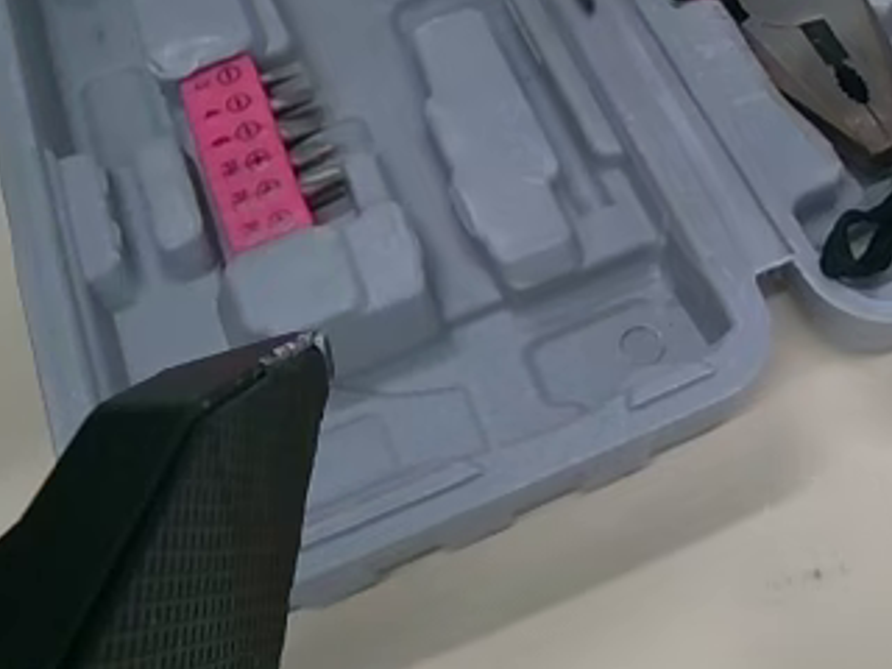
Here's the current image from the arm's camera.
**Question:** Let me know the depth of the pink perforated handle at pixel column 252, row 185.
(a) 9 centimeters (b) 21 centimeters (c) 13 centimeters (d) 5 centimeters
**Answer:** b

